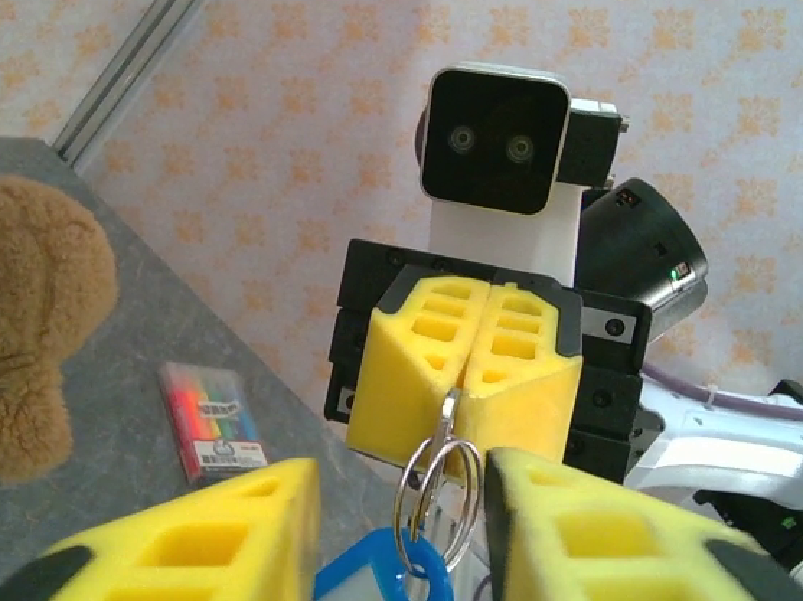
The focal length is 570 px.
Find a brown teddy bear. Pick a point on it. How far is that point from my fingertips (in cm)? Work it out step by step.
Where the fingertips would meet: pixel (408, 477), depth ≈ 9.4 cm
Brown teddy bear: pixel (30, 267), depth ≈ 30.7 cm
Forward = object depth − fingertip depth = 30.7 − 9.4 = 21.3 cm
Right of the fingertips ≈ -20.3 cm
Down from the fingertips ≈ -3.5 cm
Straight-line distance = √(forward² + right² + down²) = √(21.3² + (-20.3)² + (-3.5)²) = 29.6 cm
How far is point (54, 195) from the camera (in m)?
0.334
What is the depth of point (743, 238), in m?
0.689
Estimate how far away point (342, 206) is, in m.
0.768
